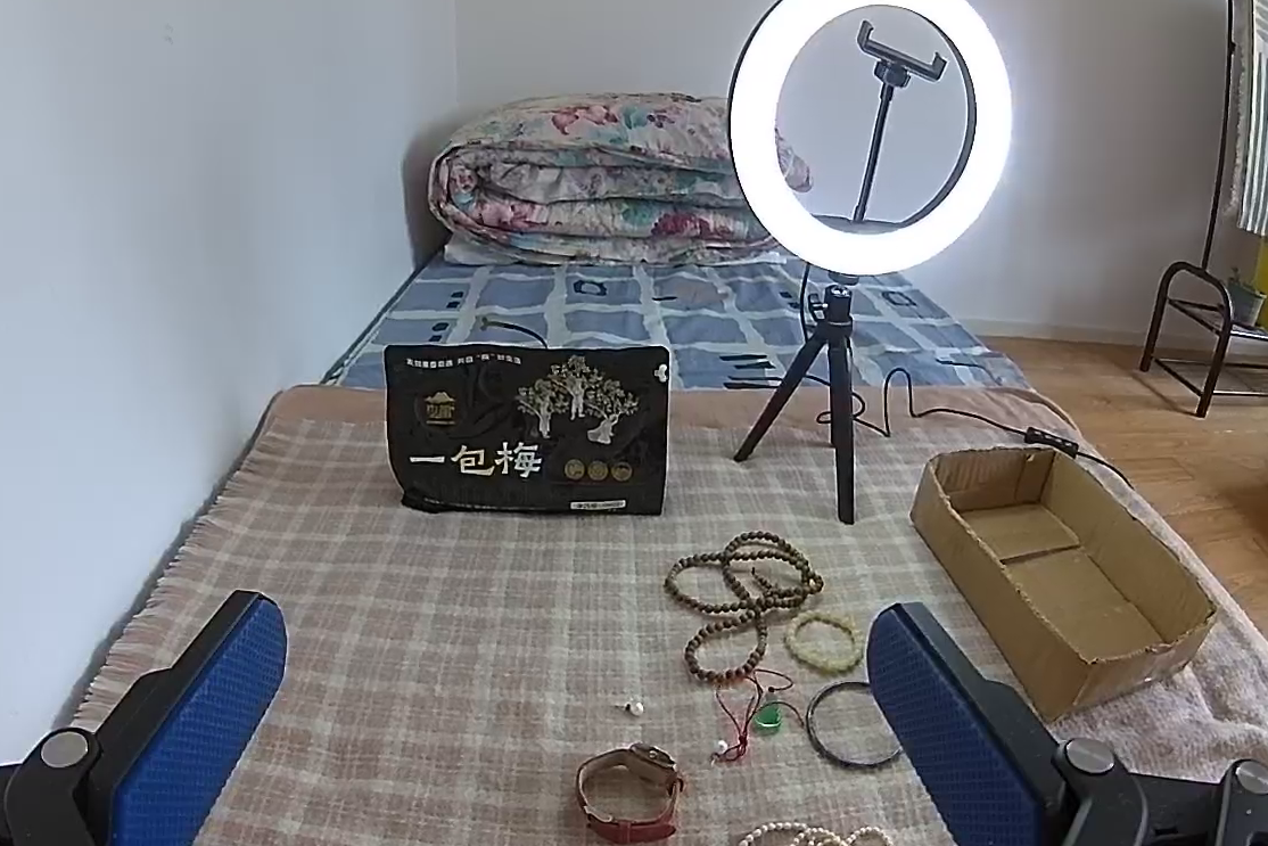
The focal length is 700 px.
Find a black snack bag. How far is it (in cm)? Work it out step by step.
Location: (483, 426)
Edges: (387, 428), (665, 430)
Apparent size = sqrt((665 - 387)**2 + (430 - 428)**2) = 278 px
True size ~ 23.4 cm
Depth = focal length * true size / apparent size = 700 * 23.4 / 278 = 58.9 cm
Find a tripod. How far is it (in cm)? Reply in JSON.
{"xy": [894, 71], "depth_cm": 44.7}
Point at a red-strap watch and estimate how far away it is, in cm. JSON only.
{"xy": [640, 760], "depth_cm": 35.7}
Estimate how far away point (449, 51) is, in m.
1.54
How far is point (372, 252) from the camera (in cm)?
112.1
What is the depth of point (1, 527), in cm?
33.2
